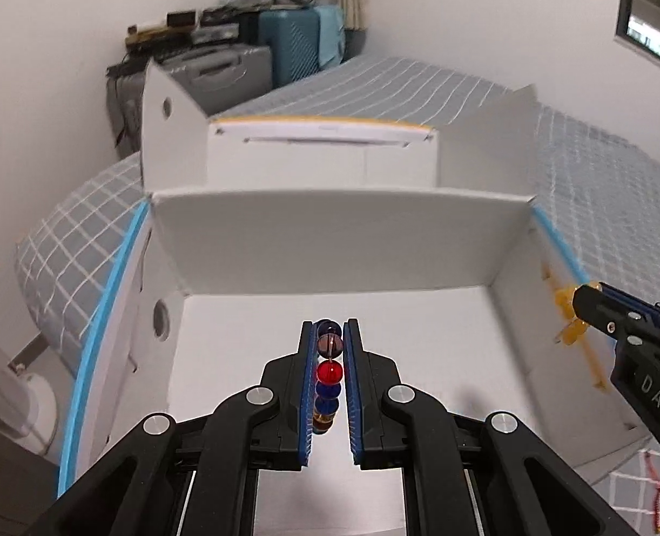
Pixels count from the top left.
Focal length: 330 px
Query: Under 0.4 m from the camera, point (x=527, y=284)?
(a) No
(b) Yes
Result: b
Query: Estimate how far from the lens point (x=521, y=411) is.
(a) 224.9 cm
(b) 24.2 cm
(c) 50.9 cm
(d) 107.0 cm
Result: b
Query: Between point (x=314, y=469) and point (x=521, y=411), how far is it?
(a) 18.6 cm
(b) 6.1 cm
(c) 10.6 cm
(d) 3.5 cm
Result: a
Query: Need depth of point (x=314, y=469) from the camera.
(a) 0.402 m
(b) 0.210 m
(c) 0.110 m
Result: b
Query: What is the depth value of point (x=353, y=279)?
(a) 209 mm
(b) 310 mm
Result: b
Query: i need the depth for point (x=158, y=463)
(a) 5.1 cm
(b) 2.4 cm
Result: a
